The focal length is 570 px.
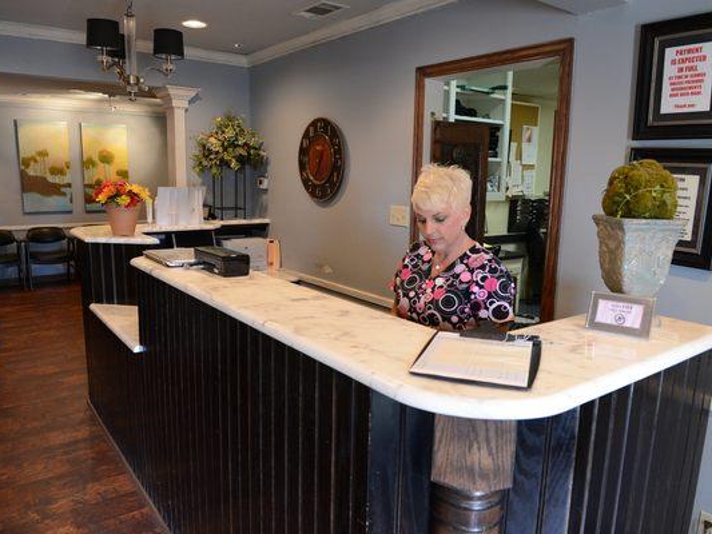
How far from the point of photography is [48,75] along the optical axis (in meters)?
4.50

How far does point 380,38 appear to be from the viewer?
3.72 m

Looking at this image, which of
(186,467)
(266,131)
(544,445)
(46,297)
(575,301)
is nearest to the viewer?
(544,445)

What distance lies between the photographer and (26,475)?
2.85 meters

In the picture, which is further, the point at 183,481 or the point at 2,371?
the point at 2,371

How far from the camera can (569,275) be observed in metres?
2.63

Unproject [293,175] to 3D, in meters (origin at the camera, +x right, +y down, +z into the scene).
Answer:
(-0.54, -0.79, 4.86)

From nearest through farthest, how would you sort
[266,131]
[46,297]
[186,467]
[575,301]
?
1. [186,467]
2. [575,301]
3. [266,131]
4. [46,297]

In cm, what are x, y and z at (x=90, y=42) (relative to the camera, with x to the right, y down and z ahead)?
(-163, -138, 351)

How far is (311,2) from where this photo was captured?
140 inches

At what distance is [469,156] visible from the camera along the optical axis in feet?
12.6

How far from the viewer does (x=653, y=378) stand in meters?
1.32

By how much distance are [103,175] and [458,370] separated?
822 centimetres

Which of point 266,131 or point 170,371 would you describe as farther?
point 266,131

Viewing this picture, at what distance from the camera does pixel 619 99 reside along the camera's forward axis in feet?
7.79

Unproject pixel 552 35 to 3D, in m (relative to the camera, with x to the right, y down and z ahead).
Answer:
(0.92, -1.09, 2.64)

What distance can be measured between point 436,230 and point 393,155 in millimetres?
1881

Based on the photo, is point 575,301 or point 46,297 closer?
point 575,301

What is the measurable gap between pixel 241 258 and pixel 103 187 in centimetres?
180

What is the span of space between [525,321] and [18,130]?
22.8ft

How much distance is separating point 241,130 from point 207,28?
3.44 feet

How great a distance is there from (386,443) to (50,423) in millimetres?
3028

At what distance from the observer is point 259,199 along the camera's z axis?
5420 millimetres
